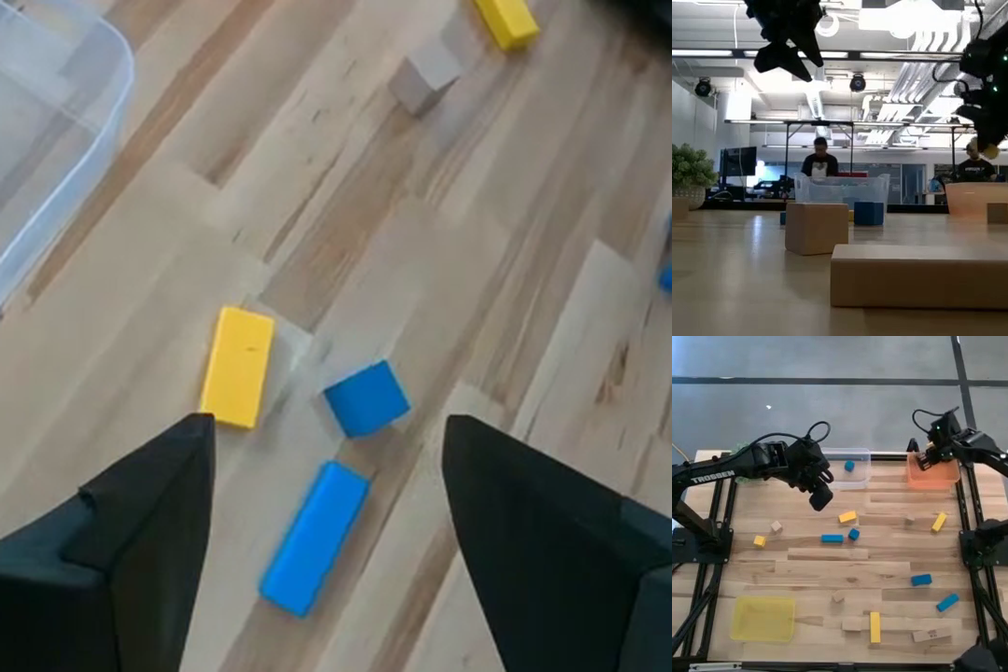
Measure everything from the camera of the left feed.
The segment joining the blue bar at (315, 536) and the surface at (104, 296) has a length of 16.6 cm.
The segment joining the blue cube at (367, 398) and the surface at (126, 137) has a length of 20.0 cm.
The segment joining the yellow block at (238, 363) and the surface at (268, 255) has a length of 7.0 cm.
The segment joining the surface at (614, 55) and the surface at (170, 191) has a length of 35.9 cm.
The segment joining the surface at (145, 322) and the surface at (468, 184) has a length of 22.8 cm.
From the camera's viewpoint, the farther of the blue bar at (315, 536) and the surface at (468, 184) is the surface at (468, 184).
